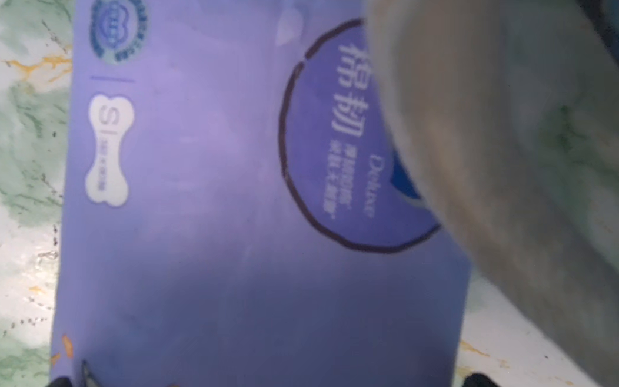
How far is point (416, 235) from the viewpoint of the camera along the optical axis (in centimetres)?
9.1

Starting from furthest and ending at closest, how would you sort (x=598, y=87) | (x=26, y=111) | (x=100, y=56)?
(x=598, y=87)
(x=26, y=111)
(x=100, y=56)

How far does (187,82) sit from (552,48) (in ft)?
0.460

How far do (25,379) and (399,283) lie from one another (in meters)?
0.141

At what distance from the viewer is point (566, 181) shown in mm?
164

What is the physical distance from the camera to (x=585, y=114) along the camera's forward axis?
161 mm

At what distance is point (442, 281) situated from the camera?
0.094m

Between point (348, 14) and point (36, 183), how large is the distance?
12.0cm

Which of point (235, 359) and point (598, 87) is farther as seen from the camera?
point (598, 87)

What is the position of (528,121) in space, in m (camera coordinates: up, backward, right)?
(0.026, -0.157, 0.080)

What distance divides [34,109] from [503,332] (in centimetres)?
19.2

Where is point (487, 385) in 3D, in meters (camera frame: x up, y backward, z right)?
(-0.038, -0.092, 0.037)

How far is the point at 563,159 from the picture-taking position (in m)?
0.162

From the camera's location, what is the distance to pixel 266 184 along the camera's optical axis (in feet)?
0.274

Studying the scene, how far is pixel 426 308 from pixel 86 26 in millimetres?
93

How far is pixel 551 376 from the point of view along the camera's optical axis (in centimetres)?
17.3

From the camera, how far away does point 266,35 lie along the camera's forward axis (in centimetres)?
8.0

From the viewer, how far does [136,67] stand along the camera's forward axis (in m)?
0.077

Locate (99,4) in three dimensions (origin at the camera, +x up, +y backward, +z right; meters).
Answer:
(0.036, -0.075, -0.043)

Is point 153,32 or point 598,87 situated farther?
point 598,87

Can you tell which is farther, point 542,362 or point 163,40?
point 542,362

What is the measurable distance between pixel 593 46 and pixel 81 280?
7.28 inches

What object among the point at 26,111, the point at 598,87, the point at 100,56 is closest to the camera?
the point at 100,56
